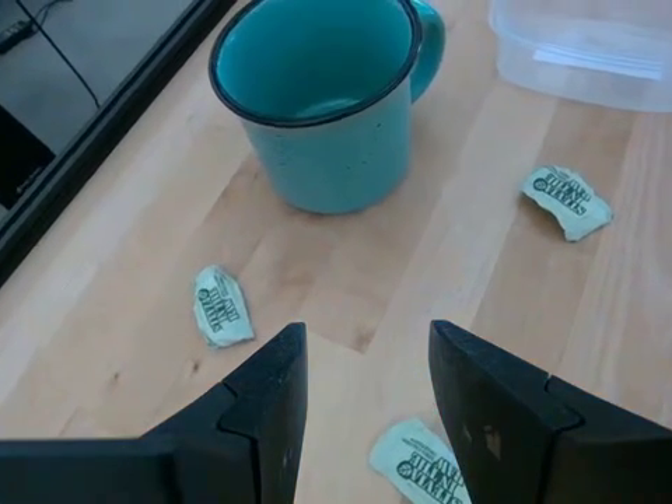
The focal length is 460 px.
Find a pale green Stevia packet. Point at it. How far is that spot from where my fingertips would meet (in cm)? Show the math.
Where the fingertips would meet: pixel (365, 336), depth ≈ 11.0 cm
Pale green Stevia packet: pixel (557, 188), depth ≈ 26.8 cm
Forward = object depth - fingertip depth = 26.8 - 11.0 = 15.8 cm
Right of the fingertips ≈ 12.9 cm
Down from the fingertips ≈ -6.0 cm
Straight-line distance = sqrt(forward^2 + right^2 + down^2) = sqrt(15.8^2 + 12.9^2 + (-6.0)^2) = 21.3 cm
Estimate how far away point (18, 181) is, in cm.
145.6
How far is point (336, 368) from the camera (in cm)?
25.1
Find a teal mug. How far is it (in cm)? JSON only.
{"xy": [326, 63], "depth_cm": 29.8}
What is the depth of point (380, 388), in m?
0.24
